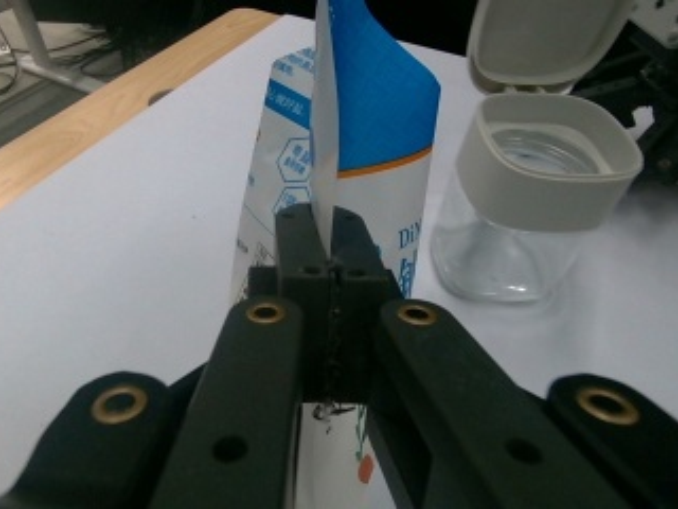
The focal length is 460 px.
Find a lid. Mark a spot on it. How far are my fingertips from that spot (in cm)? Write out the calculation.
Where the fingertips would meet: pixel (324, 263), depth: about 11.2 cm
Lid: pixel (541, 39), depth: about 25.1 cm
Forward = object depth - fingertip depth = 25.1 - 11.2 = 13.9 cm
Right of the fingertips: about 13.2 cm
Down from the fingertips: about -12.1 cm
Total distance = sqrt(forward^2 + right^2 + down^2) = sqrt(13.9^2 + 13.2^2 + (-12.1)^2) = 22.7 cm
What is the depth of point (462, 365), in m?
0.066
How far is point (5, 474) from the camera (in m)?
0.221
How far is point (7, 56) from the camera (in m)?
1.912
